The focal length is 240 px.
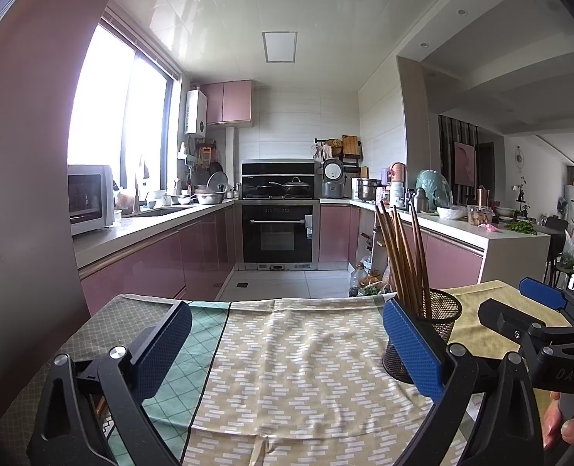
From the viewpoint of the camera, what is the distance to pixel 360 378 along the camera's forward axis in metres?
0.244

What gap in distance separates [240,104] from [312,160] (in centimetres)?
114.2

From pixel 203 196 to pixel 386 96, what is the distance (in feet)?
6.517

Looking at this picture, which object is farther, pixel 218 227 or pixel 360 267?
pixel 218 227

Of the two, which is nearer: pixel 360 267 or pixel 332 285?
pixel 360 267

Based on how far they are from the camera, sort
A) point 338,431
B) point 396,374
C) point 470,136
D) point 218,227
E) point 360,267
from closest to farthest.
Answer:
point 338,431 → point 396,374 → point 360,267 → point 218,227 → point 470,136

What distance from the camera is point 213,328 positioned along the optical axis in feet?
1.154

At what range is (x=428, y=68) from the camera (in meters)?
1.799

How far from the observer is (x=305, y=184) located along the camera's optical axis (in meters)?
2.690

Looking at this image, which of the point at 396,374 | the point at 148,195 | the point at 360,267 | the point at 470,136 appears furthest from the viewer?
the point at 470,136

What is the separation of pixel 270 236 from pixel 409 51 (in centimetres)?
235.5

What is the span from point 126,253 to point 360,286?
1542 mm

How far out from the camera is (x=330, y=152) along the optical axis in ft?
9.320

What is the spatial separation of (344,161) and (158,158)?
2.219 meters

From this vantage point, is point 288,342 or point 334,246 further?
point 334,246

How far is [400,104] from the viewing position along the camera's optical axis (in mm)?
1700

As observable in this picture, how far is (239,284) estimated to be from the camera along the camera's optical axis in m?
2.267

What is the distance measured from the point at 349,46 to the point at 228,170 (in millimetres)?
2045

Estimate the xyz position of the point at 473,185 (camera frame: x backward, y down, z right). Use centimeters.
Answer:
(-301.6, -79.6, 311.3)

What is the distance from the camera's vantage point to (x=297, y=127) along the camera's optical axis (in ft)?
9.370

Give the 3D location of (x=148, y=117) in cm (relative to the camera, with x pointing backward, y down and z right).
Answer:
(-177.4, -109.5, -130.6)

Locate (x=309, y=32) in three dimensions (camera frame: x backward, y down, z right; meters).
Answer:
(-1.467, -1.699, 0.188)

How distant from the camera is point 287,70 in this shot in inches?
88.45
